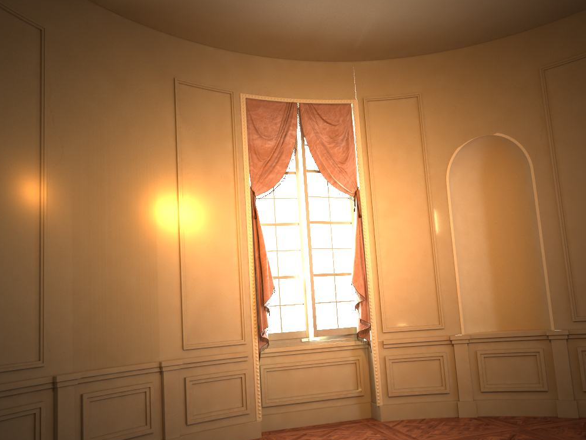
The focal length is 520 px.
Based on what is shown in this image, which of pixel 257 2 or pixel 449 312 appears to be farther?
pixel 449 312

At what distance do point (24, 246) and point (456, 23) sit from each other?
15.7ft

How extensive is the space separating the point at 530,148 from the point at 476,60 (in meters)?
1.26

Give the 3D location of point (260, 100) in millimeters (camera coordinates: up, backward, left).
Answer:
(1374, -6130, 377)

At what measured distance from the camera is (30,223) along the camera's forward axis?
13.8 feet

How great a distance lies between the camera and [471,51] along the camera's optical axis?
20.3ft

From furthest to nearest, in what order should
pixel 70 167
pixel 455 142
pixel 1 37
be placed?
1. pixel 455 142
2. pixel 70 167
3. pixel 1 37

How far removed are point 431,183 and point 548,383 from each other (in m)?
2.53

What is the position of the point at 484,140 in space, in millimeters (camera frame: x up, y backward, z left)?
(935, -6111, -2260)

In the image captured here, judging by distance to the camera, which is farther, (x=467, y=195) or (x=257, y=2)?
(x=467, y=195)

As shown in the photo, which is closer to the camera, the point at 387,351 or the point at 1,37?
the point at 1,37

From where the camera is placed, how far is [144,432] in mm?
4679

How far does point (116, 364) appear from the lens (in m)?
4.63

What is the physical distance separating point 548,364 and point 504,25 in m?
3.74

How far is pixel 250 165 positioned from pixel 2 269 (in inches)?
109

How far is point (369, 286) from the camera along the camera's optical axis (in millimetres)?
5946

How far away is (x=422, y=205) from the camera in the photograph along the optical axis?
6.07 m

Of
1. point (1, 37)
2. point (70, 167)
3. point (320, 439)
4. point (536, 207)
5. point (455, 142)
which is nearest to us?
point (1, 37)

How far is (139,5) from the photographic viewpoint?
17.0 ft

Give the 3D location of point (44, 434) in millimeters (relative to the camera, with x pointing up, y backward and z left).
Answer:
(-1625, -3978, 1882)

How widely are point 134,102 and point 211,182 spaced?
42.6 inches

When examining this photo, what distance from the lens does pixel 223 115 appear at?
588 centimetres

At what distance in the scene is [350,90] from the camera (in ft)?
21.0
